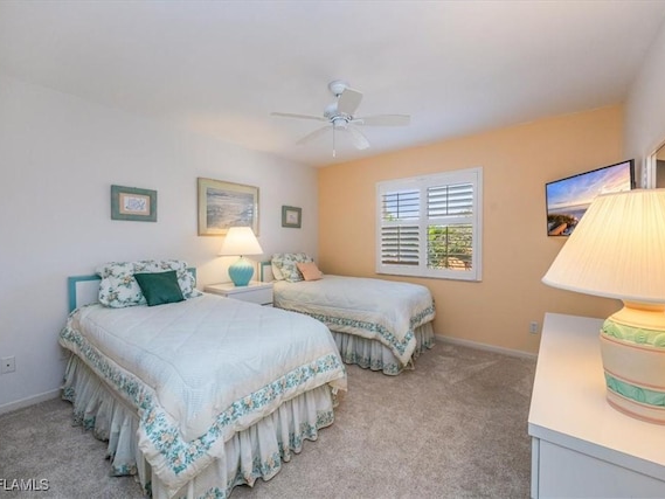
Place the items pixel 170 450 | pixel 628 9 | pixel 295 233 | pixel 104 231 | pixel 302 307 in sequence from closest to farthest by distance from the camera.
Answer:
pixel 170 450 → pixel 628 9 → pixel 104 231 → pixel 302 307 → pixel 295 233

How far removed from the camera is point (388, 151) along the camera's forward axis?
4155 mm

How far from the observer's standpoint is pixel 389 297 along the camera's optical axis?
3.08 metres

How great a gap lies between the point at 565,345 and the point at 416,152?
118 inches

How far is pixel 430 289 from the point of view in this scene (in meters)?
3.89

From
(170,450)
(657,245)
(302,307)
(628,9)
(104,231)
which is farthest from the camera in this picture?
(302,307)

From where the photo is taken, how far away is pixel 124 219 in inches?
116

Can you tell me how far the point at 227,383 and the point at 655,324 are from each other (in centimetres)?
165

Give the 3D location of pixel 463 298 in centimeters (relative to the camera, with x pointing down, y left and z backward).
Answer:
(59, -158, -364)

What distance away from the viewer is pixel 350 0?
156 cm

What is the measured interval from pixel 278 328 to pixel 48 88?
8.80ft

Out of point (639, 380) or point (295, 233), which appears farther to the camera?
point (295, 233)

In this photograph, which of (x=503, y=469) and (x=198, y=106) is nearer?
(x=503, y=469)

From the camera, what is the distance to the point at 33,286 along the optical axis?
2477 mm

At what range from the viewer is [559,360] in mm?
1353

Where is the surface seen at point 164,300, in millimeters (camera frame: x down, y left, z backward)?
(439, 1430, -2673)

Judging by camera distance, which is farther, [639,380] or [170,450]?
[170,450]

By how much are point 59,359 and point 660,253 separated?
3.72 metres

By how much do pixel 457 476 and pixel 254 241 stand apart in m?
2.90

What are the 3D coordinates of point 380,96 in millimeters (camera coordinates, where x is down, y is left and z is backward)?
(-1285, -408, -2564)

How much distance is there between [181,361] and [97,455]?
1026mm

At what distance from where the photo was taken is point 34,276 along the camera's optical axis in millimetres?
2479

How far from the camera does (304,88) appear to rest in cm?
243
